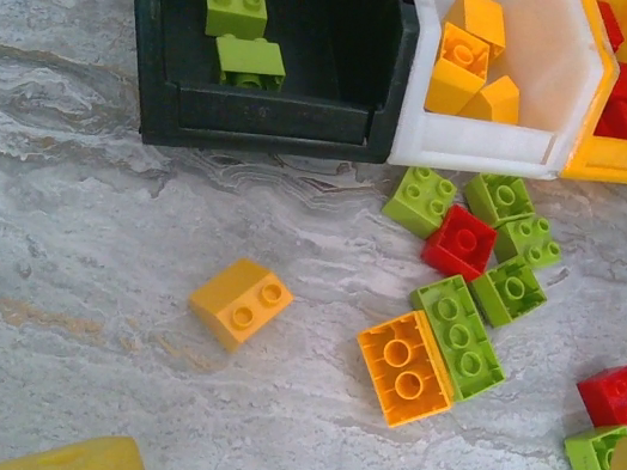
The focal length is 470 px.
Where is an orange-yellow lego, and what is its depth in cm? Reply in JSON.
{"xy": [236, 304], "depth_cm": 19.6}
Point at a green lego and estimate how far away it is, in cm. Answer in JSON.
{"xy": [507, 292], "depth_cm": 26.4}
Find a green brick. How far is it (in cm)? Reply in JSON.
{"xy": [464, 346], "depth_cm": 25.4}
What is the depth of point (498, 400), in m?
0.27
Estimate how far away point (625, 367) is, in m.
0.28
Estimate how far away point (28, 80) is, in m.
0.22
